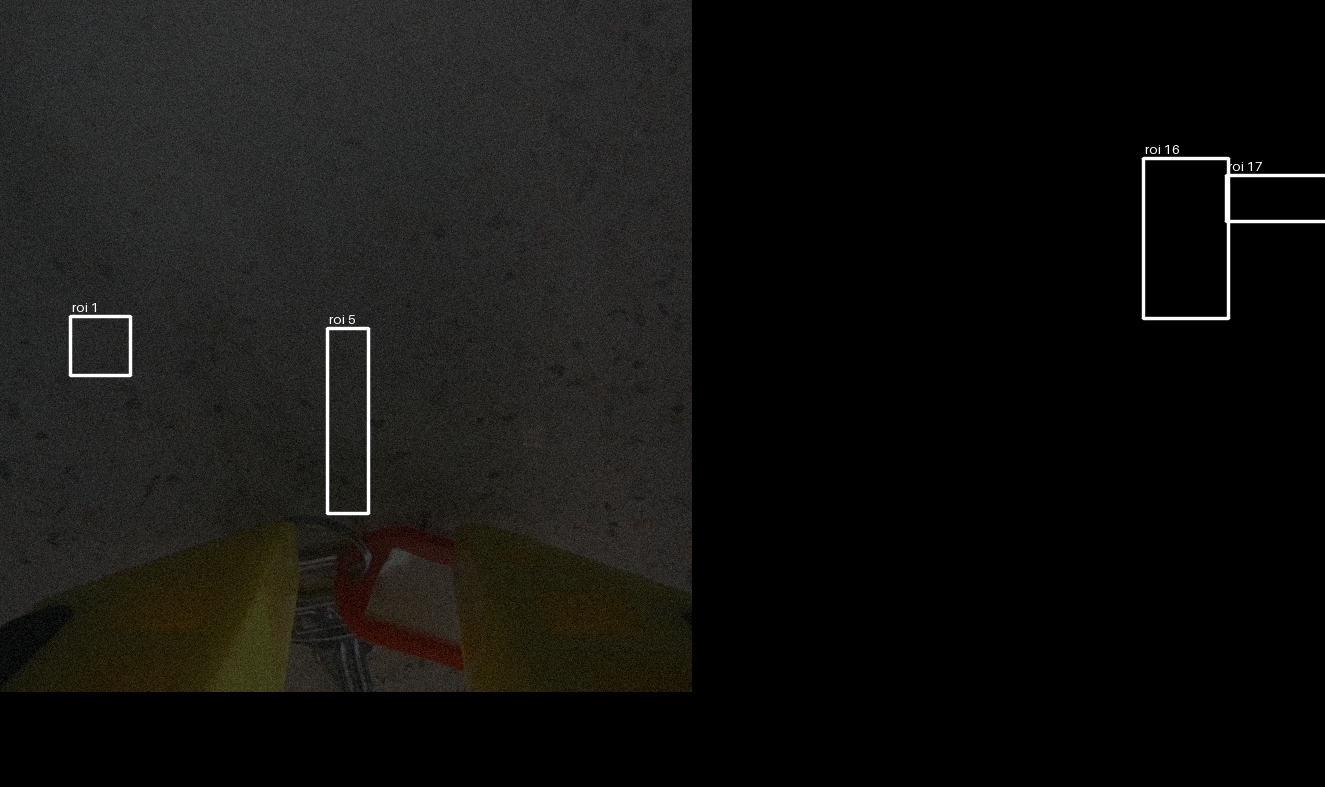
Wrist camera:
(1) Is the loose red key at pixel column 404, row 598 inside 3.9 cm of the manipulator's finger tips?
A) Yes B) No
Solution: A)
